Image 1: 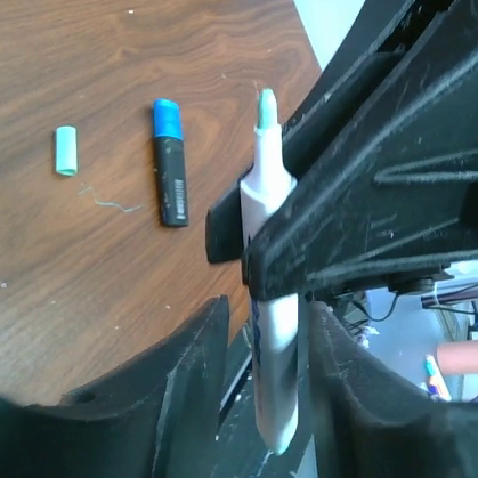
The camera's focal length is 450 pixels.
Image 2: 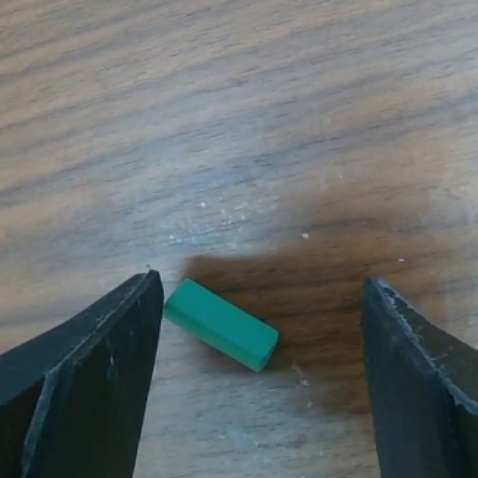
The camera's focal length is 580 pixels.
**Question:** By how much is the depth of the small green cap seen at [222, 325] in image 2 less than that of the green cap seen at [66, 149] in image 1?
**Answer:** 5.6 inches.

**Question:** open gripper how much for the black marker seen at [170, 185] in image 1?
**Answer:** Approx. 1.0 inches.

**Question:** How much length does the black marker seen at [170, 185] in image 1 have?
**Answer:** Approx. 4.2 inches.

